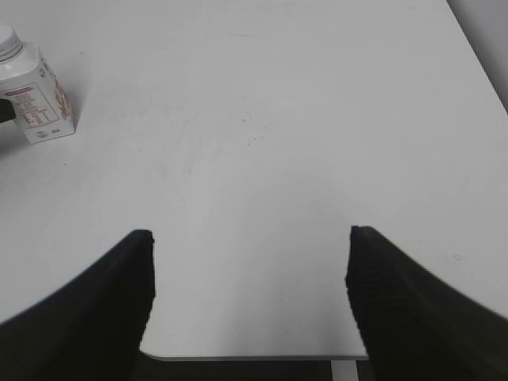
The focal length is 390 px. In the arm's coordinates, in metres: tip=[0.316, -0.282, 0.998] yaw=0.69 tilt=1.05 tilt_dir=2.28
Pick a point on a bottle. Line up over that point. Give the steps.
Bottle: pixel (34, 95)
Going straight down, the gripper lands at: (255, 379)
Error right in the picture ≈ -0.216 m
Error up in the picture ≈ 0.249 m
Picture right, in the arm's axes = (cos(yaw), sin(yaw)) = (cos(0.69), sin(0.69)) = (0.771, 0.637)
Picture up, in the arm's axes = (-sin(yaw), cos(yaw)) = (-0.637, 0.771)
Move = error right * picture right + error up * picture up = -0.216 * (0.771, 0.637) + 0.249 * (-0.637, 0.771) = (-0.325, 0.054) m
New position = tip + move = (0.316, -0.282) + (-0.325, 0.054) = (-0.009, -0.228) m
Length of the move = sqrt((-0.325)^2 + 0.054^2) = 0.329 m
Lined up to begin with (within 0.02 m)? 0.329 >= 0.02, so no
